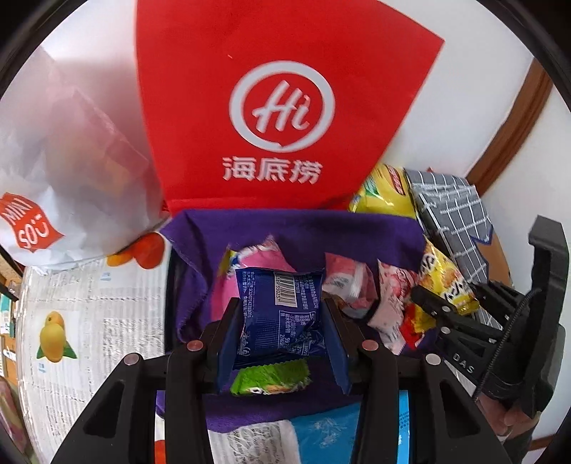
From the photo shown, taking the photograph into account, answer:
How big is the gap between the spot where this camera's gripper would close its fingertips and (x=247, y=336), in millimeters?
32

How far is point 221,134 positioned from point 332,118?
94 mm

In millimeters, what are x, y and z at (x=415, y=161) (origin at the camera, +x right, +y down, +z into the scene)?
(281, -181, 370)

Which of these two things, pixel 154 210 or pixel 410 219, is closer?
pixel 154 210

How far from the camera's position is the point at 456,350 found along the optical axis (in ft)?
0.323

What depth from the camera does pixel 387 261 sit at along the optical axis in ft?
0.882

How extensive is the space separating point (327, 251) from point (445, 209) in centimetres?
27.1

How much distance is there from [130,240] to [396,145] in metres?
0.443

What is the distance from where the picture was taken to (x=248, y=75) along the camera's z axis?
11.8 centimetres

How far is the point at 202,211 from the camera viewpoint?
22.7cm

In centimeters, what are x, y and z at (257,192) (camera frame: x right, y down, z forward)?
(-2.5, -5.9, 22.6)

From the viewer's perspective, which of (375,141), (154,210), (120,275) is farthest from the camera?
(154,210)

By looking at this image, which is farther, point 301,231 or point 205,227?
point 301,231

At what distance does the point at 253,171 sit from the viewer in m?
0.202

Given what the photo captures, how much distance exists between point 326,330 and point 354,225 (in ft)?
0.660

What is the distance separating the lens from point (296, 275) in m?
0.130

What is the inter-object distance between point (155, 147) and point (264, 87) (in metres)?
0.104

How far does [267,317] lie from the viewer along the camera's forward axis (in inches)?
4.35

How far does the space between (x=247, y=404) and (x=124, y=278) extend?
18.7cm

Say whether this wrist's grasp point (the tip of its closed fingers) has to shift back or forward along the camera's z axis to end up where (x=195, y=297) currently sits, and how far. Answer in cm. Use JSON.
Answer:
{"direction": "forward", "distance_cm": 7.0}

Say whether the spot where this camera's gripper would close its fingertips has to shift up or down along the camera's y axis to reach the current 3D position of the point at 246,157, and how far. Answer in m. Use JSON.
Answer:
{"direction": "up", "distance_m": 0.117}

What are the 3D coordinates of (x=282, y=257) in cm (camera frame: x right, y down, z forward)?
(0.1, 0.8, 19.1)

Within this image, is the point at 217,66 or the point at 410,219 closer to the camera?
the point at 217,66

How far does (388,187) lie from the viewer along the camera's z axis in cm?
30.5

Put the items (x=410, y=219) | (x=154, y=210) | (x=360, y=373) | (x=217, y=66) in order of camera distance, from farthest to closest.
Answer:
(x=410, y=219) > (x=154, y=210) > (x=217, y=66) > (x=360, y=373)

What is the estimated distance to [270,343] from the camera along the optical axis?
0.351 ft

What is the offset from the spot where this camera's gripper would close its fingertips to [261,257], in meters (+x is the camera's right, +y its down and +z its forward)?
(-0.016, -0.027, 0.047)
